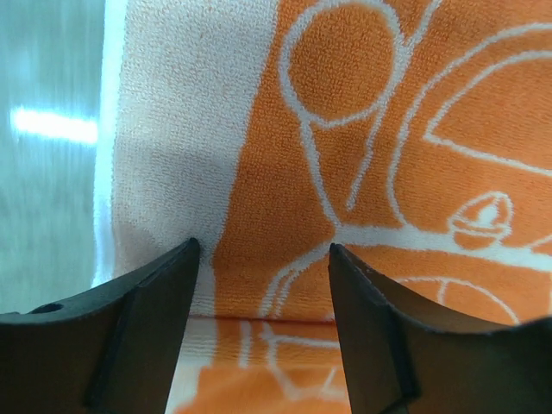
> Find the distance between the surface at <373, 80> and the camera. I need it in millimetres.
About 124 millimetres
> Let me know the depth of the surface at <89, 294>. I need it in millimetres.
About 87 millimetres
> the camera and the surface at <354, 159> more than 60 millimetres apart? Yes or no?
Yes
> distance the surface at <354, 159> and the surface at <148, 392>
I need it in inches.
About 4.3 inches
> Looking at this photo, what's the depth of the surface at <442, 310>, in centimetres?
About 7.8 centimetres
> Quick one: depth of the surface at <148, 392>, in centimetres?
About 9.7 centimetres
